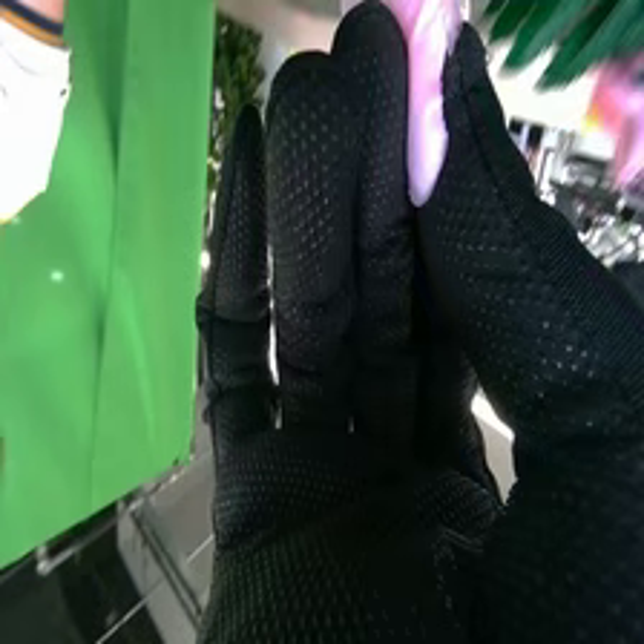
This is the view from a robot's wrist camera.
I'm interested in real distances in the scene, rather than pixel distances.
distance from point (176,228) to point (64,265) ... 0.3 meters
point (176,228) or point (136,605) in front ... point (176,228)
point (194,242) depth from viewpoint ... 1.2 meters
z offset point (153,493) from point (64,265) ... 1.5 meters
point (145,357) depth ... 1.2 meters
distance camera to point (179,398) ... 1.3 meters
